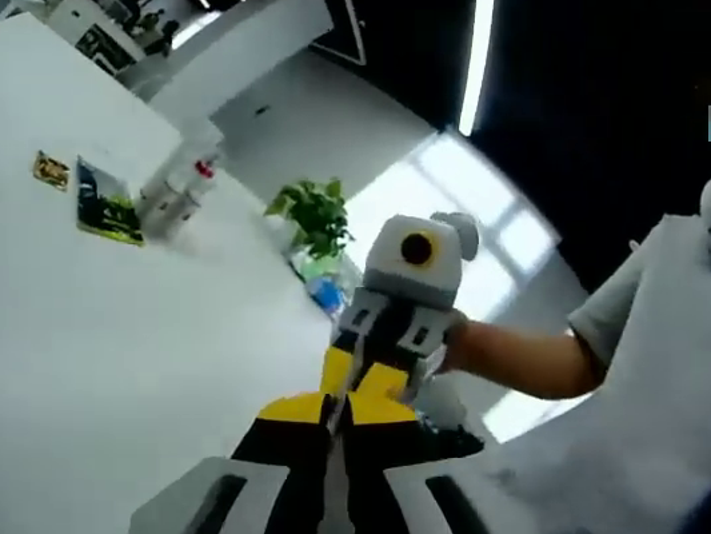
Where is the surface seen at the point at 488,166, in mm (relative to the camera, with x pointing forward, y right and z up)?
(2630, 1428, 1054)

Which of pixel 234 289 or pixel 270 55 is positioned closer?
pixel 234 289

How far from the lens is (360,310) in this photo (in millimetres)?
205

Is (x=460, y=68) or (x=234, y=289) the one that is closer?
(x=234, y=289)

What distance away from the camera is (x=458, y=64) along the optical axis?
2.20 metres

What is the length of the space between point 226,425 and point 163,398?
3.07 inches

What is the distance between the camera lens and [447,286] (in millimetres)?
203

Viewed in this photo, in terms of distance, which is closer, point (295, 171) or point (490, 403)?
point (490, 403)

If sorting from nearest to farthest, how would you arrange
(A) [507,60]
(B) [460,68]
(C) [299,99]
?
1. (A) [507,60]
2. (B) [460,68]
3. (C) [299,99]

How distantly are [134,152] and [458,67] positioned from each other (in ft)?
9.73

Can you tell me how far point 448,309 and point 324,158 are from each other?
111.54 inches

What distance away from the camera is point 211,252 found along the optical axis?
0.52 m

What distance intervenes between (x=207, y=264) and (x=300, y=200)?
706 millimetres

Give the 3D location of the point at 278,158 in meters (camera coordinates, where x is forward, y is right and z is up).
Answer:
(2.812, -0.820, 1.174)

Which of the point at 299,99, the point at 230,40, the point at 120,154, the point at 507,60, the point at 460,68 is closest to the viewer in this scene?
the point at 120,154

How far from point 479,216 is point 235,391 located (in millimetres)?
2703

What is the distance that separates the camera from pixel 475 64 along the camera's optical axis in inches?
59.95

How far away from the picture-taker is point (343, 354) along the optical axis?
16.5 cm

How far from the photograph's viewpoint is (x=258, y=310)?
54.1 centimetres

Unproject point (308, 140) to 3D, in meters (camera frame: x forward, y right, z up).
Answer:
(2.821, -0.489, 1.364)

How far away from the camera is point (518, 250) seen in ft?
8.06

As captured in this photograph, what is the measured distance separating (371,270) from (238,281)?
41.7 centimetres

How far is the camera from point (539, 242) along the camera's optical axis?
2447mm
